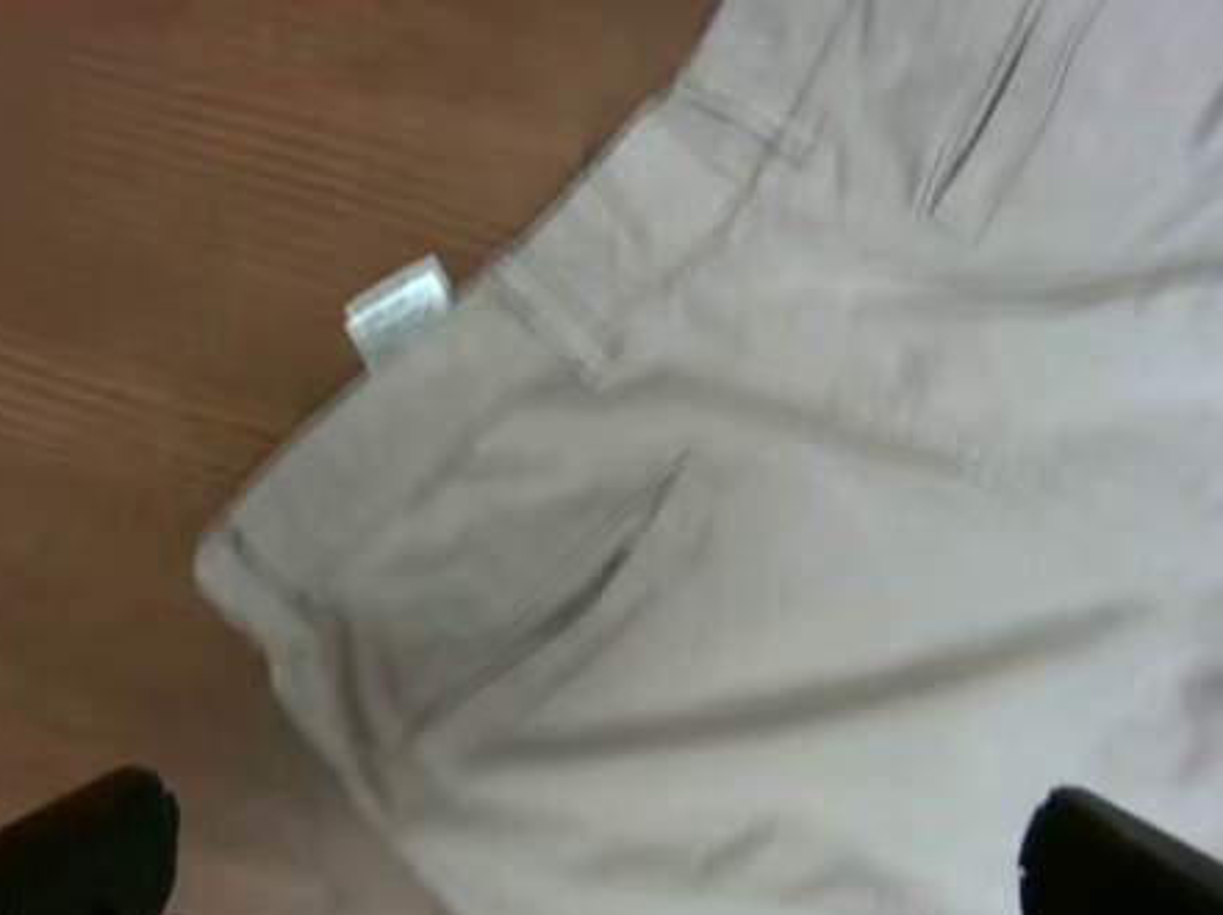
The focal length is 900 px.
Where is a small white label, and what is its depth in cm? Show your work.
Location: (395, 309)
Edge pixels: (355, 340), (447, 282)
Size in the image = √((447 - 355)² + (340 - 282)²) = 109 px
Physical size ≈ 3.8 cm
Depth = focal length × physical size / size in the image = 900 × 3.8 / 109 = 31.4 cm
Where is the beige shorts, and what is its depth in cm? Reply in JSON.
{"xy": [869, 503], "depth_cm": 32.4}
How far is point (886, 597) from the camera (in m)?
0.33
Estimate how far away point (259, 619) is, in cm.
32.1
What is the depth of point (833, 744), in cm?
33.0
